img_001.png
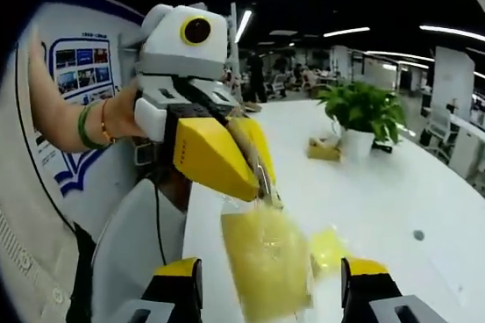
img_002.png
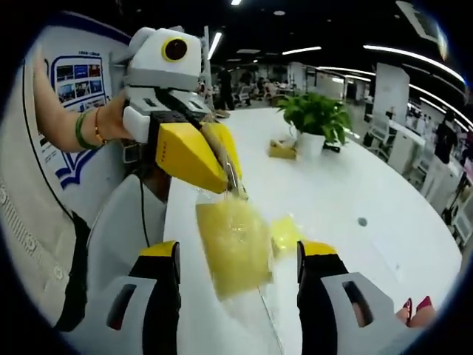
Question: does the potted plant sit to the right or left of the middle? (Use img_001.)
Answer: Right.

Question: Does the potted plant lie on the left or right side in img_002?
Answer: Right.

